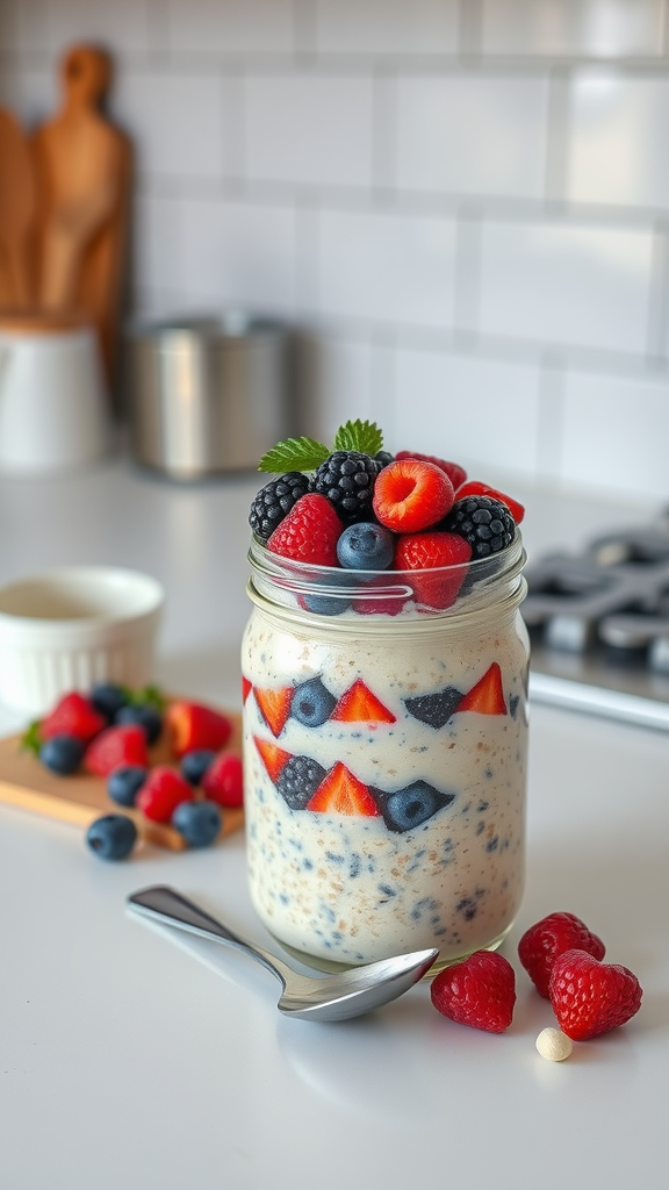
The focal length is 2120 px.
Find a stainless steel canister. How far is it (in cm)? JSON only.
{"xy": [206, 393], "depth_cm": 125.7}
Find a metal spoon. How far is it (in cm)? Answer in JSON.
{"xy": [294, 984], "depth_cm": 65.9}
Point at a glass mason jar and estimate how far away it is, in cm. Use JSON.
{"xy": [385, 757], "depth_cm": 63.8}
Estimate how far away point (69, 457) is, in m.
1.323
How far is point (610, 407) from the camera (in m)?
1.187
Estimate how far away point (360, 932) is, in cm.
65.8
